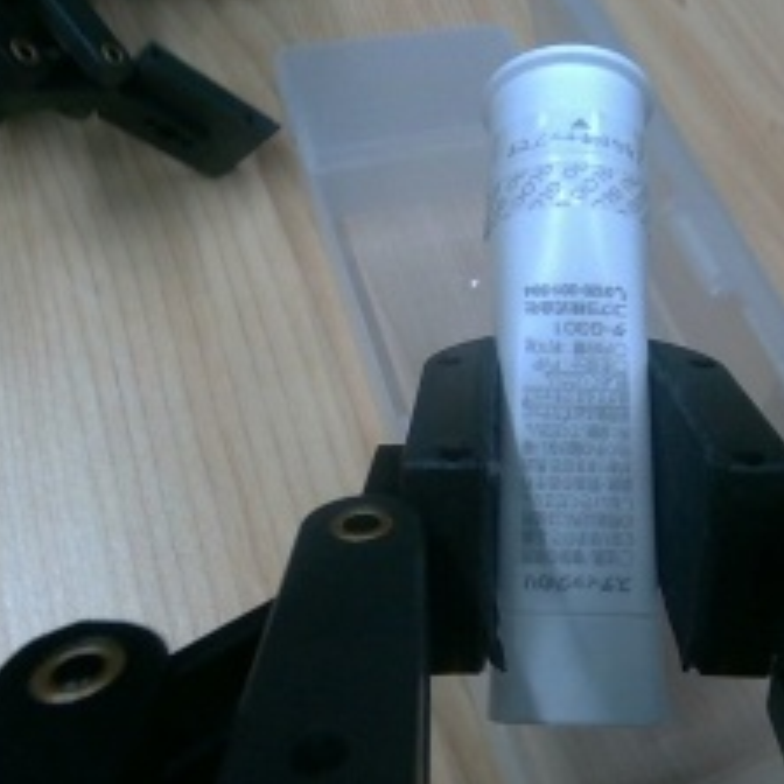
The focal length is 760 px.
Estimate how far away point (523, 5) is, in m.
0.279
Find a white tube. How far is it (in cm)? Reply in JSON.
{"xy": [568, 323], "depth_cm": 9.7}
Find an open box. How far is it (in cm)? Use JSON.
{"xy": [400, 180], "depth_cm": 20.9}
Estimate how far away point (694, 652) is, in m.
0.080
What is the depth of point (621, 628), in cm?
8.7
